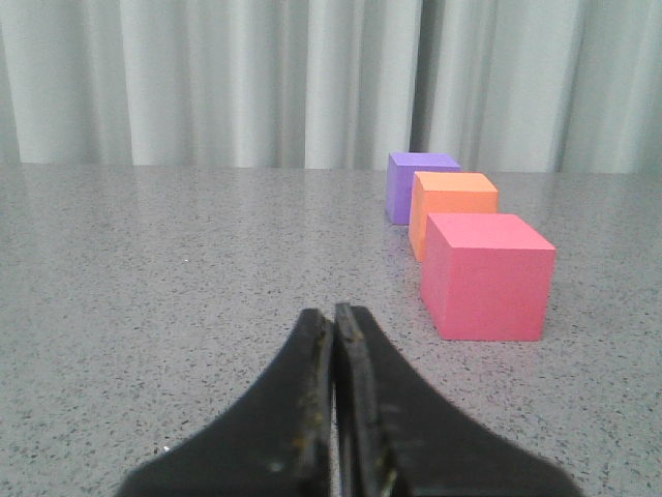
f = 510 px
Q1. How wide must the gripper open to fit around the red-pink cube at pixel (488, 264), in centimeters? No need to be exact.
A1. 8cm

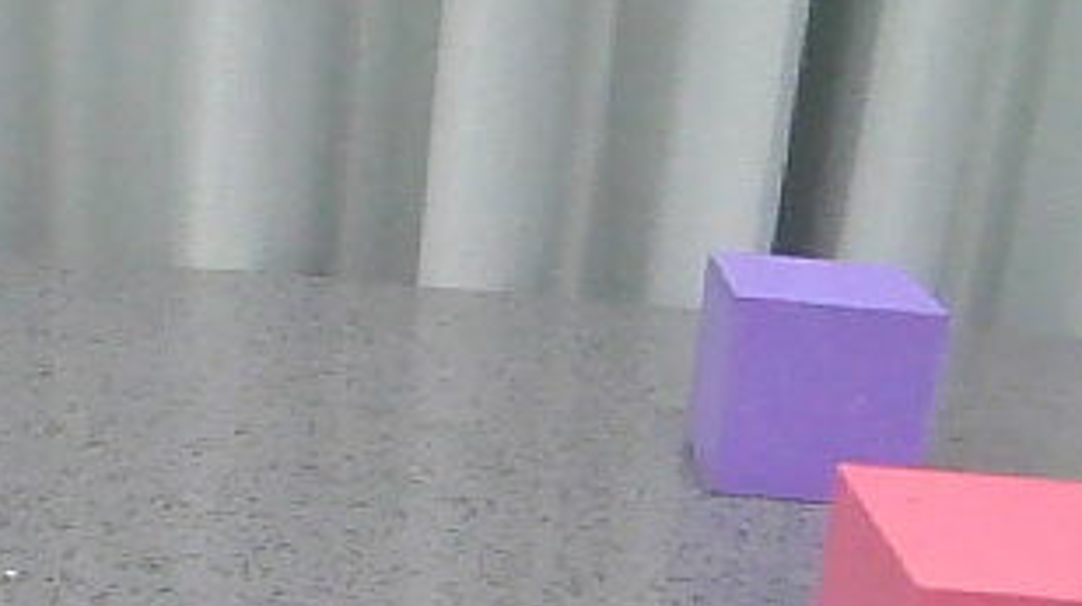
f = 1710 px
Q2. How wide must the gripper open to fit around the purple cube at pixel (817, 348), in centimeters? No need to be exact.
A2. 7cm

